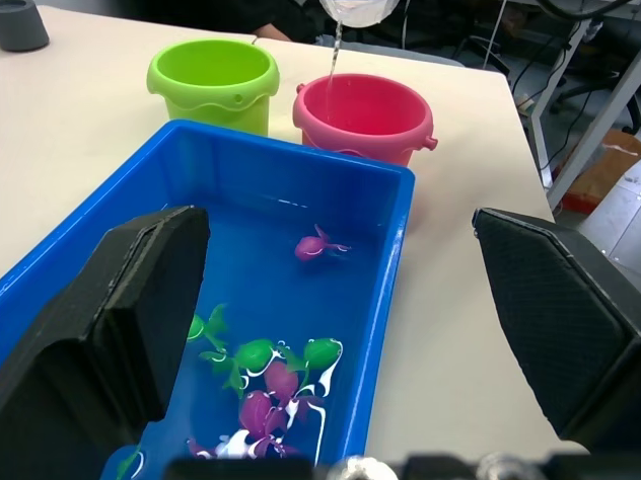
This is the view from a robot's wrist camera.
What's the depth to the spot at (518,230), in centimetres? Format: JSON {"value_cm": 8}
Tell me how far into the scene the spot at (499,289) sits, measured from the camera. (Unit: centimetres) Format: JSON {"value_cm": 9}
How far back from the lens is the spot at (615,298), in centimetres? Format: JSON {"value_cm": 6}
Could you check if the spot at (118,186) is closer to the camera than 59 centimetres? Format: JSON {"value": true}
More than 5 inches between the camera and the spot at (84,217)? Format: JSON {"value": true}
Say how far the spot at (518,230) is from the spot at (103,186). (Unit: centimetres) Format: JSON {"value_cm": 25}
